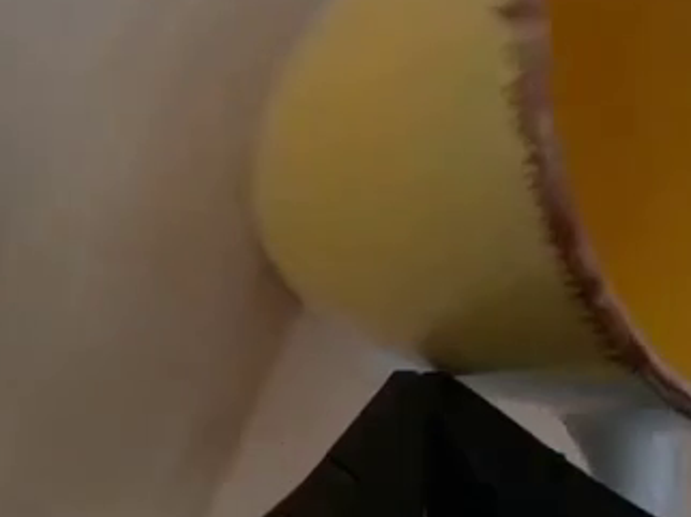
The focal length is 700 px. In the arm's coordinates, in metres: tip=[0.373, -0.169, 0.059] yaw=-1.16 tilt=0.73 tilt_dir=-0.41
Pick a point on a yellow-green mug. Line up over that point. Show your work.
Yellow-green mug: at (597, 168)
Spot straight below the gripper: (429, 412)
Error right in the picture: about 0.046 m
Error up in the picture: about 0.049 m
Picture right, in the arm's axes = (cos(yaw), sin(yaw)) = (cos(-1.16), sin(-1.16)) = (0.399, -0.917)
Picture up, in the arm's axes = (-sin(yaw), cos(yaw)) = (0.917, 0.399)
Move = error right * picture right + error up * picture up = 0.046 * (0.399, -0.917) + 0.049 * (0.917, 0.399) = (0.063, -0.023) m
New position = tip + move = (0.373, -0.169) + (0.063, -0.023) = (0.436, -0.192) m
Length of the move = sqrt(0.063^2 + (-0.023)^2) = 0.067 m
Lined up before the move (within 0.02 m)? 0.067 >= 0.02, so no
